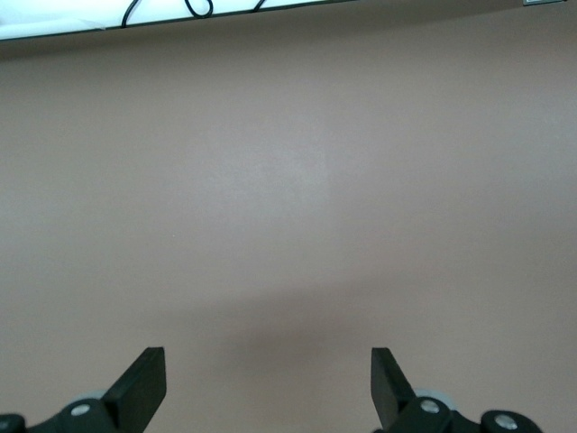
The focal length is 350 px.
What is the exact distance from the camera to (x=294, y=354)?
59.1 centimetres

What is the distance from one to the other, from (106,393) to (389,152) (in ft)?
1.835

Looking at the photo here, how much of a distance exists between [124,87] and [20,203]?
25.8cm

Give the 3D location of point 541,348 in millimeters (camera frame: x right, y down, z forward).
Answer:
(437, 224, 605)

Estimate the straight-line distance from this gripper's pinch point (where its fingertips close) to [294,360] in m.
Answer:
0.461

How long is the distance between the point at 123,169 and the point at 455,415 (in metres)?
0.596

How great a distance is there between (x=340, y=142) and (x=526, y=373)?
516mm

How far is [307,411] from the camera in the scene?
592 millimetres

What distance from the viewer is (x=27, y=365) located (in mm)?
576

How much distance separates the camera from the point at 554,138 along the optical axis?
1.983ft

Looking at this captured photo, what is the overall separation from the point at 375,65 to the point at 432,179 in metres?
0.217

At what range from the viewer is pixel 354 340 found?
59.4 centimetres

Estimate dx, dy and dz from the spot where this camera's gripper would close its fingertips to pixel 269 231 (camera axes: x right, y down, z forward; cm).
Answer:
(-2.7, -4.4, 42.4)

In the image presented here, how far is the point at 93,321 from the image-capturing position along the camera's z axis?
0.579 meters

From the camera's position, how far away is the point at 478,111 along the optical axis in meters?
0.600

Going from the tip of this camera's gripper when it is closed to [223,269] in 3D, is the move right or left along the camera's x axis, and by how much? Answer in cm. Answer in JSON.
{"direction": "left", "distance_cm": 10.4}

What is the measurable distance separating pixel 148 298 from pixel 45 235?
19.9 centimetres

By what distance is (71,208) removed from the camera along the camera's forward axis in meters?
0.577

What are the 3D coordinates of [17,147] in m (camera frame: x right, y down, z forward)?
(-0.454, -0.121, 0.574)

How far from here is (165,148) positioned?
58.2cm

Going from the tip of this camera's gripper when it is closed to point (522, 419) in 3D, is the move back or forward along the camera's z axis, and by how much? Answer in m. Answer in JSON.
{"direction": "back", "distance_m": 0.068}

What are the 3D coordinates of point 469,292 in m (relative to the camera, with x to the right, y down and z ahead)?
(0.308, 0.125, 0.601)
